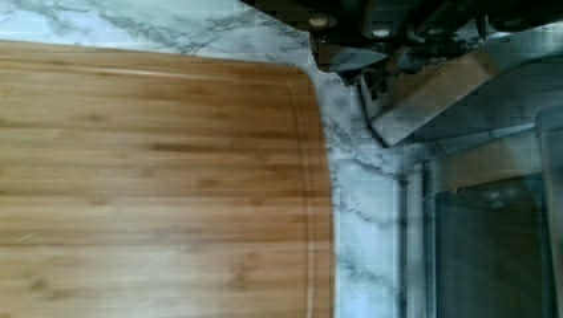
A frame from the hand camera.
the depth at point <120, 81>?
34.0 cm
Next: point <521, 51> or point <279, 212>, which is closer to the camera?
point <521, 51>
Judge whether point <409, 114> lies more than 70 cm away from the camera.
no
How far does point <449, 281> lie from the point of view of this shot?
35.2 cm
What's the camera depth reading for point <519, 224>?
37.4 cm
What is the Euclidean distance between point <490, 198> and point <449, 281>?
8.2 cm
What's the distance to point <490, 198> from the camera position?
36.2 cm
